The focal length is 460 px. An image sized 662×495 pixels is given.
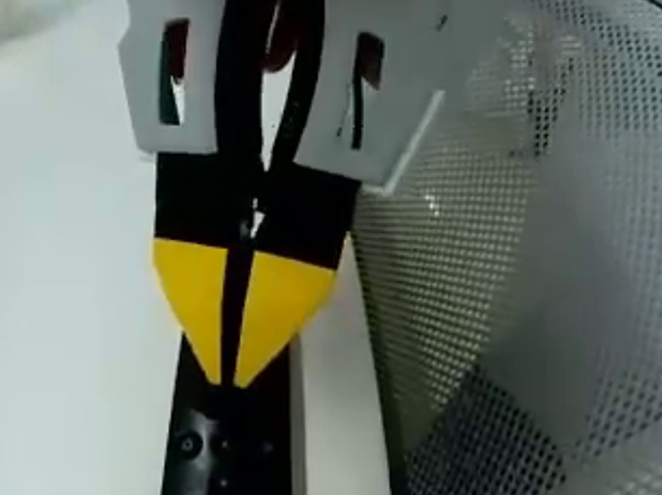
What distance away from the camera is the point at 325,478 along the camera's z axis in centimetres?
13.4

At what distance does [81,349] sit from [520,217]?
19.5cm

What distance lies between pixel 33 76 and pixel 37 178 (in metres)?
0.20

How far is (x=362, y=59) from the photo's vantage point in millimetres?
101

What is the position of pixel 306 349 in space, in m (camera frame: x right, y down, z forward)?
(-0.009, 0.038, 0.171)

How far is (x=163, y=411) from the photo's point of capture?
0.465 feet

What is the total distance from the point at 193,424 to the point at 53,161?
0.672ft

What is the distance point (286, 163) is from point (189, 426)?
8.4 cm

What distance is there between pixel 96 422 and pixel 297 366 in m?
0.08

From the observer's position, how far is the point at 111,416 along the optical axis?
0.446ft

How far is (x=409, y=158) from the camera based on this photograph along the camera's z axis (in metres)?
0.11

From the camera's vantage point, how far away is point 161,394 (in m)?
0.15

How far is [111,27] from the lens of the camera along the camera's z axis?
1.551 ft

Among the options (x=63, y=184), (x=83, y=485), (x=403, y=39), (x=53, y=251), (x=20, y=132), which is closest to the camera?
(x=403, y=39)

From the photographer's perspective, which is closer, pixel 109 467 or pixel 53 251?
pixel 109 467

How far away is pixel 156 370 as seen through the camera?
0.15 meters

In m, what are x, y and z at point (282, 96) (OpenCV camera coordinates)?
(-0.034, -0.118, 0.342)

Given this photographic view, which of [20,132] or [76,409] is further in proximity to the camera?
[20,132]

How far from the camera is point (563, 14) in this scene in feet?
0.57

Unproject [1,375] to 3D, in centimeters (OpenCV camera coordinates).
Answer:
(-12.4, 4.7, 13.6)

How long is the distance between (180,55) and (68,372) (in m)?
0.12

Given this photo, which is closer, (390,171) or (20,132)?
(390,171)

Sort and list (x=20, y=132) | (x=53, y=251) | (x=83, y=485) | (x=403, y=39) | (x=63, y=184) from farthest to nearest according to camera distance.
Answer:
(x=20, y=132), (x=63, y=184), (x=53, y=251), (x=83, y=485), (x=403, y=39)
